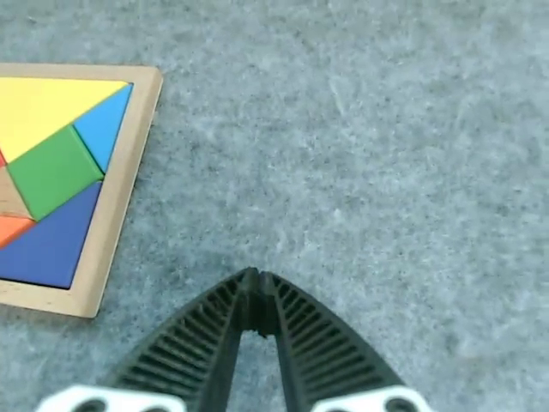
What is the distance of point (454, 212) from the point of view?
0.514 ft

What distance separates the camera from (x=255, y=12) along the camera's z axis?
207 mm

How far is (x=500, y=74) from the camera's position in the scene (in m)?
0.175

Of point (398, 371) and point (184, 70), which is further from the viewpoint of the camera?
point (184, 70)

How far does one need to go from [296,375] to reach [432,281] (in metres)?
0.084

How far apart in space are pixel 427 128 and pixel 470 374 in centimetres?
10.0

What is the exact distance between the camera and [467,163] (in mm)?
163

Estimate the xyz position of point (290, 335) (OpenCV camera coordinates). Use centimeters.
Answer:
(0.1, 3.2, 9.7)

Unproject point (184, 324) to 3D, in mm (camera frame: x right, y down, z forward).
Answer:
(-25, 29, 97)

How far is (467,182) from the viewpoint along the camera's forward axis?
160 mm

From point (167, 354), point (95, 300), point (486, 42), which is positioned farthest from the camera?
point (486, 42)

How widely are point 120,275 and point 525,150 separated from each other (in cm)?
17.9

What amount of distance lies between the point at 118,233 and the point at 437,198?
138 mm

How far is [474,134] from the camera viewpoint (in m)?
0.167

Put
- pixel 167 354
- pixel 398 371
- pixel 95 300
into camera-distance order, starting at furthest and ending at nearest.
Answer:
pixel 95 300, pixel 398 371, pixel 167 354

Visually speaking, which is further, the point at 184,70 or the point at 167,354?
the point at 184,70

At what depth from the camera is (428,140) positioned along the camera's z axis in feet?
0.554

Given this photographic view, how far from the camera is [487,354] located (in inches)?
5.43

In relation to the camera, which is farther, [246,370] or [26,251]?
[26,251]

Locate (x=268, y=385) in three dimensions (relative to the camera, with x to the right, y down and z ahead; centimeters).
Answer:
(-0.6, 6.6, 14.4)

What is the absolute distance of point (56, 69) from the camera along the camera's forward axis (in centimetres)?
20.0

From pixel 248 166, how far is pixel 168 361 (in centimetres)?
10.6

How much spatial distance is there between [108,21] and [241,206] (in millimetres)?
142
